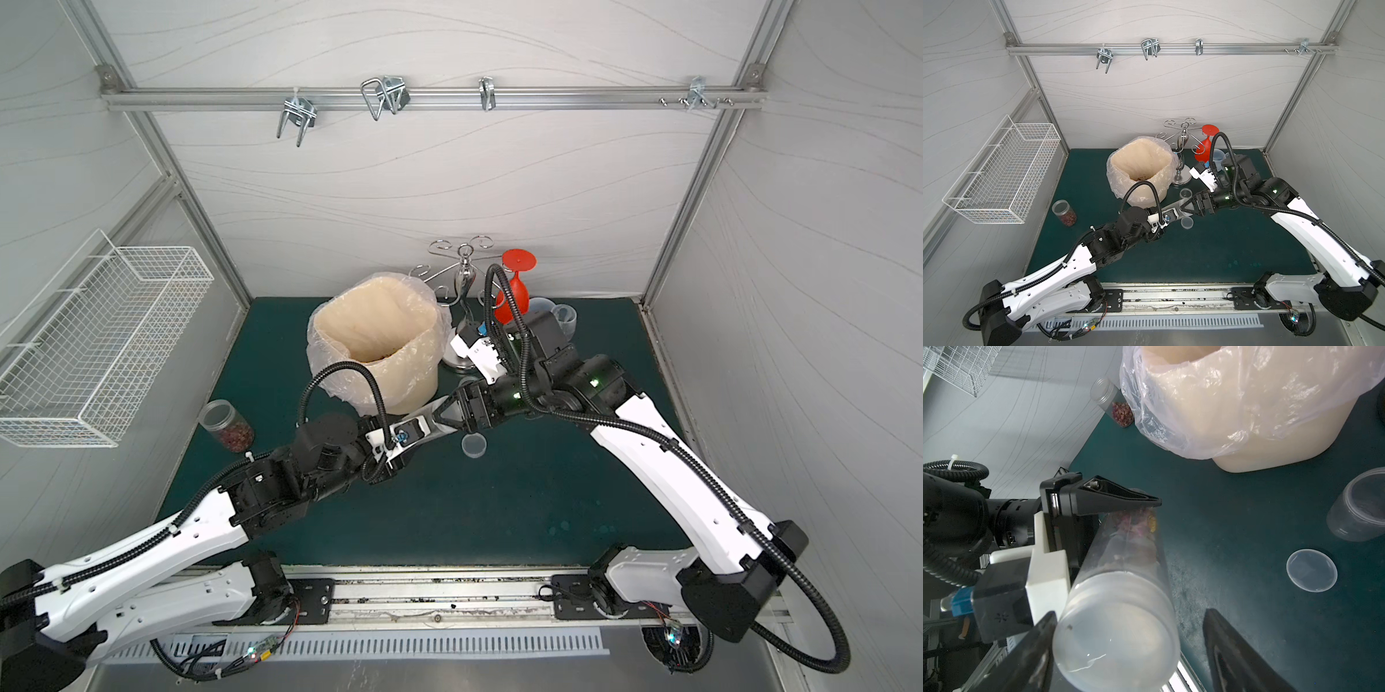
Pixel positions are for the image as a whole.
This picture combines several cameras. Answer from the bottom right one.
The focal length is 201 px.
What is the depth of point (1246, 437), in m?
0.202
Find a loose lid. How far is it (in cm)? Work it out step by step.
Pixel: (1312, 570)
Edges: (1304, 589), (1319, 551)
Apparent span = √((1319 − 1304)² + (589 − 551)²) = 41 px
Real span ≈ 5.7 cm
Depth = focal length × real span / apparent span = 201 × 5.7 / 41 = 27.9 cm
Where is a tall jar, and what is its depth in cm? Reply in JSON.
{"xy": [1124, 556], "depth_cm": 10.3}
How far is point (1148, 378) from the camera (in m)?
0.198
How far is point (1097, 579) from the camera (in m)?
0.088
